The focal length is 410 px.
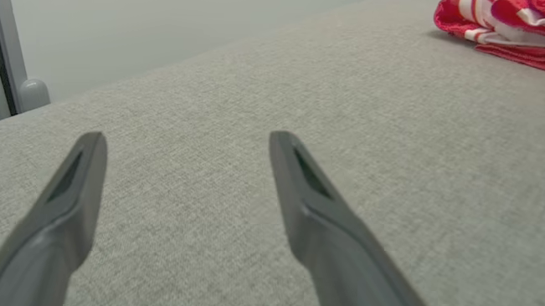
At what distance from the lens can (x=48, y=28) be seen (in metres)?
0.516

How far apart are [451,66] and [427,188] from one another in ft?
0.590

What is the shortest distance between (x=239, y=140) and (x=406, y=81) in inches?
6.12

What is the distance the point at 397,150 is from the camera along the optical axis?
239mm

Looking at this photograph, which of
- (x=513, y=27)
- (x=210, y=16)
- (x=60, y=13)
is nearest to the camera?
(x=513, y=27)

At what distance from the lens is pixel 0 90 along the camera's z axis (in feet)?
1.672

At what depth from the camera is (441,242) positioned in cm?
18.5

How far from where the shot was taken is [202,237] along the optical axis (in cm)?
16.6

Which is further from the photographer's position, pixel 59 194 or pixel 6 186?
pixel 6 186

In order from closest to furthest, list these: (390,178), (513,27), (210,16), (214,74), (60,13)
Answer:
1. (390,178)
2. (214,74)
3. (513,27)
4. (60,13)
5. (210,16)

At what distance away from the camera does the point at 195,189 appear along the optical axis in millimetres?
188

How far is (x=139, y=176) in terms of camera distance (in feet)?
0.628

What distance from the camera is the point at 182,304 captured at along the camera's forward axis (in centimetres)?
14.1

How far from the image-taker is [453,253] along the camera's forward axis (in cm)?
18.1

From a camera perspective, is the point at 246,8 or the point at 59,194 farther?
the point at 246,8

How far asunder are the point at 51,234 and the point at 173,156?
14.0cm

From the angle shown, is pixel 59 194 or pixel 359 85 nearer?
pixel 59 194

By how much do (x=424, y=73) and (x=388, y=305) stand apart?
0.976ft

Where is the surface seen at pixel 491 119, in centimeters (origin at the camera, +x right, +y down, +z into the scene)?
(13.7, -2.2, 28.2)

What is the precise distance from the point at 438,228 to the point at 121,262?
13.3 cm

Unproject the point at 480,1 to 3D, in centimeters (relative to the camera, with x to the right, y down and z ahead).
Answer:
(17.8, -13.2, 37.3)

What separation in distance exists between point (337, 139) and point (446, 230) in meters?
0.074

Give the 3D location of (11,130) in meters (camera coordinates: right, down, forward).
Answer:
(-0.153, -0.013, 0.219)
